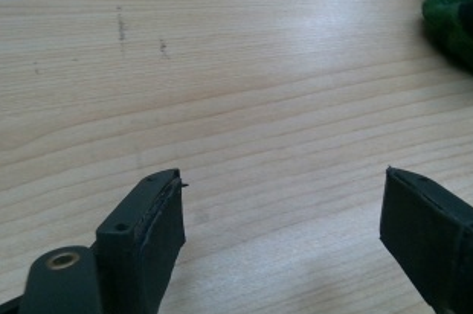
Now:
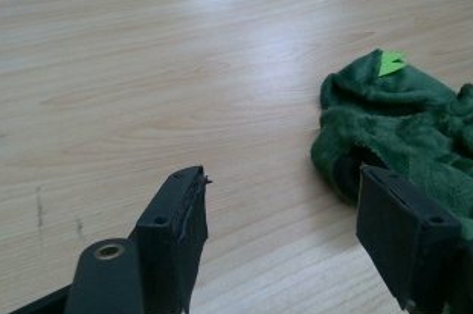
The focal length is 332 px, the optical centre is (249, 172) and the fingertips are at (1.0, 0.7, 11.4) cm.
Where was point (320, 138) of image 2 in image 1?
out of view
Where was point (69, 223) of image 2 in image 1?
[152, 41]
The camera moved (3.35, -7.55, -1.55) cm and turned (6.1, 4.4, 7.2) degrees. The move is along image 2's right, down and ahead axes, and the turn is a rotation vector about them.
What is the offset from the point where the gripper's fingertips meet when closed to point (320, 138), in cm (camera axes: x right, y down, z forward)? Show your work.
Same point in image 1: out of view, so can't triangulate
Depth ≈ 23.2 cm
Right of the camera = (x − centre x) × depth / focal length = (320 − 249) × 23.2 / 332 = 5.0 cm
Down from the camera = (y − centre y) × depth / focal length = (138 − 172) × 23.2 / 332 = -2.4 cm
Offset = (right, down, depth) − fingertips = (5.0, -2.4, 23.2) − (1.0, 0.7, 11.4) = (4.0, -3.1, 11.8) cm
Would the fingertips close on that exact spot? no
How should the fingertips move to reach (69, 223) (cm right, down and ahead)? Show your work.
Same point in image 1: (152, 41)
Lens distortion: small
With the camera's turn undone = (152, 41) rotated by (-6.1, -4.4, -7.2) degrees = (114, 92)
Shift in y = 92 − 223 = -131 px
Pixels from centre = 92 − 172 = -80 px
Depth = (focal length × move down − pixels from centre × move ahead) / shift = (332 × (-7.55) − (-80) × (-1.55)) / (-131) = (-2506.6 − 124) / (-131) = -2630.6 / (-131) = 20.1 cm
Right of the camera = (x − centre x) × depth / focal length = (69 − 249) × 20.1 / 332 = -10.9 cm
Down from the camera = (y − centre y) × depth / focal length = (223 − 172) × 20.1 / 332 = 3.1 cm
Offset = (right, down, depth) − fingertips = (-10.9, 3.1, 20.1) − (1.0, 0.7, 11.4) = (-11.9, 2.4, 8.7) cm
Would the fingertips close on that exact spot? no
